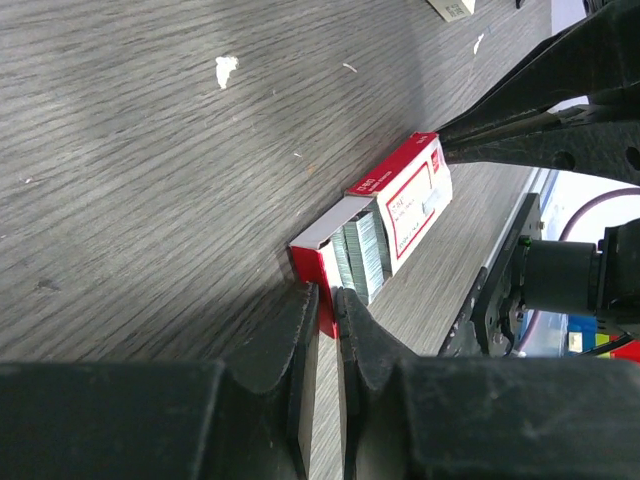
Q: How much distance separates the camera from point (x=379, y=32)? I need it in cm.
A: 18.6
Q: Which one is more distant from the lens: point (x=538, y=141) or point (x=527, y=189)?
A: point (x=527, y=189)
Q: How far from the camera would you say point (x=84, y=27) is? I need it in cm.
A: 9.1
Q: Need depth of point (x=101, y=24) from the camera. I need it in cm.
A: 9.4
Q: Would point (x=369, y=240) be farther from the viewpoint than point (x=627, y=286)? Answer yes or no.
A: no
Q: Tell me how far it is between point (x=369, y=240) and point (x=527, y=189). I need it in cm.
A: 34.2
